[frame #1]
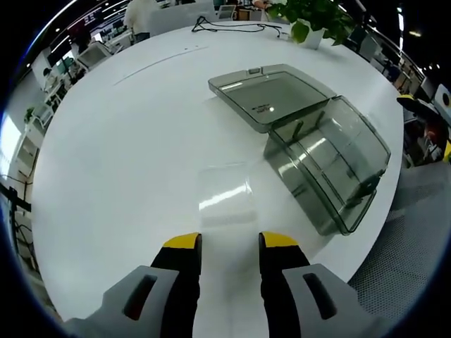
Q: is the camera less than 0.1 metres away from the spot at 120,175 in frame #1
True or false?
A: False.
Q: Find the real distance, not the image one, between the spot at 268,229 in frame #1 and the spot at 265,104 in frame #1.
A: Roughly 0.138 metres.
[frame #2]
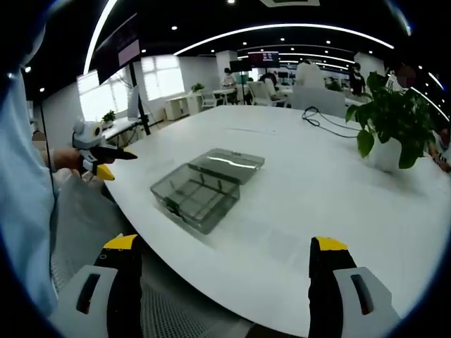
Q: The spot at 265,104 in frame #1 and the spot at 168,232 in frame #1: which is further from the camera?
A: It's the spot at 265,104 in frame #1.
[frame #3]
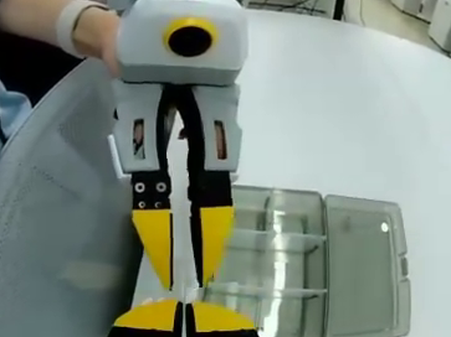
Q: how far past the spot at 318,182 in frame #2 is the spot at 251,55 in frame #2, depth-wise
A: 1.844 metres farther.
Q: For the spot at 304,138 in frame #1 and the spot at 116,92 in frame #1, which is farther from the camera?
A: Farther: the spot at 116,92 in frame #1
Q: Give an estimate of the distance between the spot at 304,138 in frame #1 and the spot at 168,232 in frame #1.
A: Around 0.192 metres, point to point.
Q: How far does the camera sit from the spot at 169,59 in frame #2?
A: Depth: 4.067 metres.
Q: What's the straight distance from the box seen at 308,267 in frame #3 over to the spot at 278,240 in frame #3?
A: About 0.053 metres.
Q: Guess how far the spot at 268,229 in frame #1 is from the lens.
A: It's roughly 0.127 metres from the lens.
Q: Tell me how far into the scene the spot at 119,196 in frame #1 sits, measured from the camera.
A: About 0.138 metres from the camera.
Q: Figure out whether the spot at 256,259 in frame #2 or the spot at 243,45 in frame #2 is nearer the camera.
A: That's the spot at 256,259 in frame #2.
